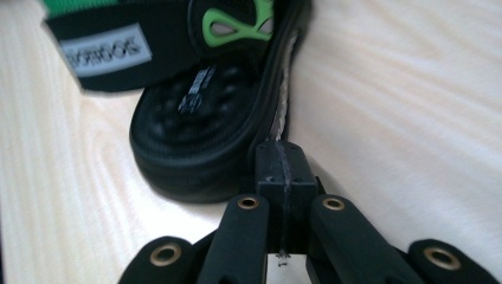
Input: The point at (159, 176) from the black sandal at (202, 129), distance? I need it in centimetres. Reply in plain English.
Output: A straight line from the point at (159, 176) to the black sandal at (202, 129) would be 3.5 centimetres long.
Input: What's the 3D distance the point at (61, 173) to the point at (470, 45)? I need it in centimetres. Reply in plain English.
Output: Measured in 3D, the distance from the point at (61, 173) to the point at (470, 45) is 24.0 centimetres.
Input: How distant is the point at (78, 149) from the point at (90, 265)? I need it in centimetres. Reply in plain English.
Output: The point at (90, 265) and the point at (78, 149) are 7.6 centimetres apart.
